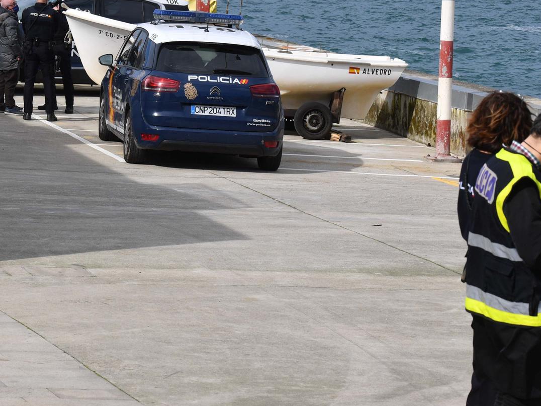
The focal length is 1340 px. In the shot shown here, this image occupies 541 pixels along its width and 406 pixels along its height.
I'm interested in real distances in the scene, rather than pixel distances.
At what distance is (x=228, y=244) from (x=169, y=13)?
22.2 ft

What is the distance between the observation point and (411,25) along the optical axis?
62975 mm

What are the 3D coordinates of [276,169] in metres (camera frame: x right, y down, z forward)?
(0.07, -0.40, 16.31)

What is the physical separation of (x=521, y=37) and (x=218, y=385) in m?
52.1

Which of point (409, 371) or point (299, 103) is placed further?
point (299, 103)

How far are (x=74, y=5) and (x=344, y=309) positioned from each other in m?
14.5

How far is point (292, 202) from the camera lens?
1387 cm

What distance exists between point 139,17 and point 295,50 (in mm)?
3566

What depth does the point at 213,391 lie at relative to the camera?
22.8ft

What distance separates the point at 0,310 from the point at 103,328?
0.78 m

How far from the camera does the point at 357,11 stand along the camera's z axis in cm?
6964

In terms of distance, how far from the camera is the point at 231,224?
40.1 feet

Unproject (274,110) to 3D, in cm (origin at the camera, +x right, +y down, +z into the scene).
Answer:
(5, -108, 1572)

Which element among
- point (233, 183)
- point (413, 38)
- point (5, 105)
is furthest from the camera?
point (413, 38)

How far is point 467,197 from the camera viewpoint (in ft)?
17.5

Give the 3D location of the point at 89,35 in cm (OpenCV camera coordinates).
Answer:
(-289, -266, 2157)

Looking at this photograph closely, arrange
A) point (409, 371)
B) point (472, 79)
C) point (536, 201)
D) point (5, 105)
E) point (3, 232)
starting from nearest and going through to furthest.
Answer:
point (536, 201) < point (409, 371) < point (3, 232) < point (5, 105) < point (472, 79)

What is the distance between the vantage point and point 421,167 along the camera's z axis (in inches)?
694

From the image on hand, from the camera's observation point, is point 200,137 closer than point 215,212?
No

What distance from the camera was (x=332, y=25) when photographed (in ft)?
203

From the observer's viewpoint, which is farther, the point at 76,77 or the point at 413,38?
the point at 413,38

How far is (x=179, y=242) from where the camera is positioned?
1122 centimetres

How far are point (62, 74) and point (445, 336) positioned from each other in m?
12.7
